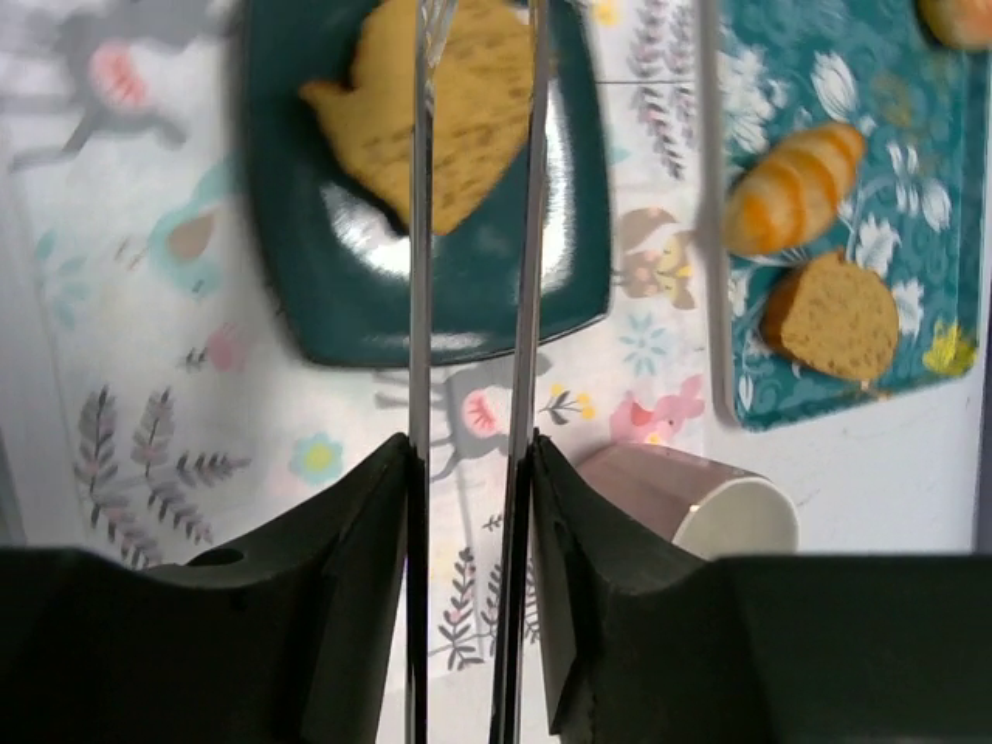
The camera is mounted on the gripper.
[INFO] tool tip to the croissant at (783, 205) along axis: 22.2 cm.
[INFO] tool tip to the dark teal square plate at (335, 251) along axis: 14.2 cm.
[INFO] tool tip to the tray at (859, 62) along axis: 35.5 cm.
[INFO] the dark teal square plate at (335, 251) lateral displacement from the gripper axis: 6.9 cm to the left.
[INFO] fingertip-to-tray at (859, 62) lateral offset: 25.6 cm to the right.
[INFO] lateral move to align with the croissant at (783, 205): 17.3 cm to the right.
